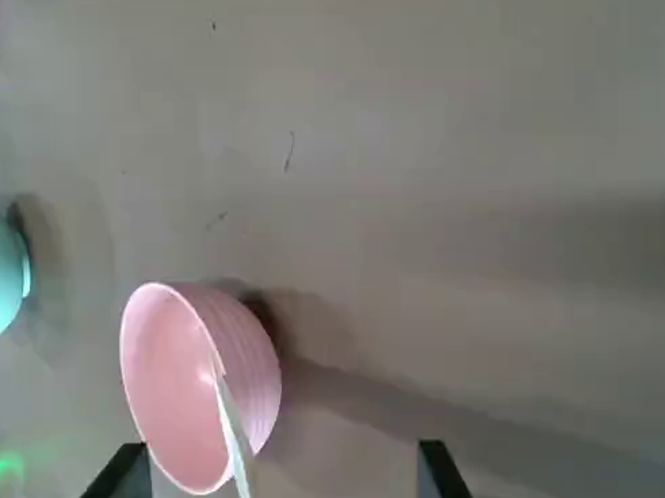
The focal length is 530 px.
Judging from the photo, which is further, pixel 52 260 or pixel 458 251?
pixel 52 260

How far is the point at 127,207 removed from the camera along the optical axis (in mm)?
415

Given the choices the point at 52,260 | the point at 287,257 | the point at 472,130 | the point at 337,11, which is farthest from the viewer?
the point at 52,260

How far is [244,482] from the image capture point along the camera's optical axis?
0.178 m

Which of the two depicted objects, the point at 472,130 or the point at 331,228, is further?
the point at 331,228

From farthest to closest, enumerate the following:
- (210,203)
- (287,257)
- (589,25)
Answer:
(210,203) → (287,257) → (589,25)

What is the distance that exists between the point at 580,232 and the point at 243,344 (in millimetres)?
163

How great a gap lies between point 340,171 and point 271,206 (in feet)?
0.182

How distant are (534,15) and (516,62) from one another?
1.6 centimetres

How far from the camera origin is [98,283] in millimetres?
475

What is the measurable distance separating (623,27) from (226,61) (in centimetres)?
21.0

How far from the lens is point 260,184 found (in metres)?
0.299

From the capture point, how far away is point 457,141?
8.35 inches

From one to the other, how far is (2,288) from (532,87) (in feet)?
1.884

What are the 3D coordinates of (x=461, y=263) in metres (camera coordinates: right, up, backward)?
(0.053, -0.006, -0.217)

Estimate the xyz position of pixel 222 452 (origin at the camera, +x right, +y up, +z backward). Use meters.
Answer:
(-0.064, -0.118, -0.297)

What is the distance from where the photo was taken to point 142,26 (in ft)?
1.202

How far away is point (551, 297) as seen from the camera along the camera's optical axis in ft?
0.633

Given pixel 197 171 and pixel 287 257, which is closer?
pixel 287 257

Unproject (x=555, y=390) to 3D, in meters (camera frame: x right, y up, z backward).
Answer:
(0.083, -0.053, -0.196)

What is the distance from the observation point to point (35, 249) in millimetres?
590

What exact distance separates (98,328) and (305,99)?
33.9 centimetres

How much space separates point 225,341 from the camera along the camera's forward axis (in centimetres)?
25.5
